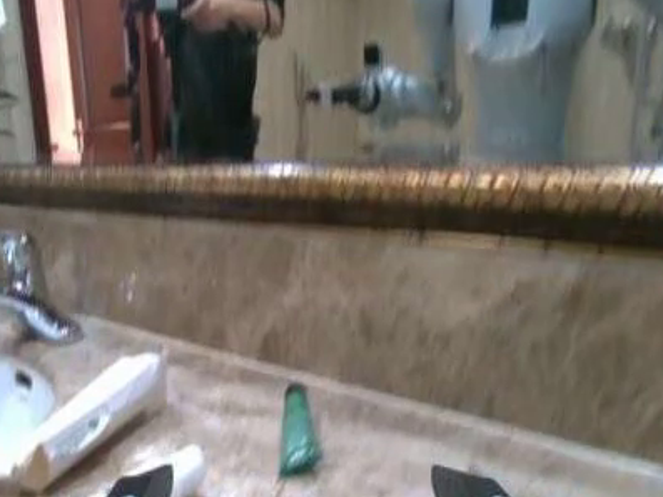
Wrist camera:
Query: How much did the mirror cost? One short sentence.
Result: I can't tell the mirror's price from the photo.
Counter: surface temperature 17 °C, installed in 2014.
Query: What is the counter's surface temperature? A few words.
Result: 17 °C
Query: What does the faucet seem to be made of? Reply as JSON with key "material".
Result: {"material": "metal"}
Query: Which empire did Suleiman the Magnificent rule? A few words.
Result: The Ottoman Empire
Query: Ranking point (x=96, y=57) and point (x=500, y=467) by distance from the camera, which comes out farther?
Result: point (x=96, y=57)
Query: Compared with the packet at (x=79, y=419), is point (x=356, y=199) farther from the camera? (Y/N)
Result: Y
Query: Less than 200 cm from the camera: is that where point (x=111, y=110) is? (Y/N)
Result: N
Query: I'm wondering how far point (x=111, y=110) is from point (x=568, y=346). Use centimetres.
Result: 238.6
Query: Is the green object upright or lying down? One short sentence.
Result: The green object is lying down on the counter.
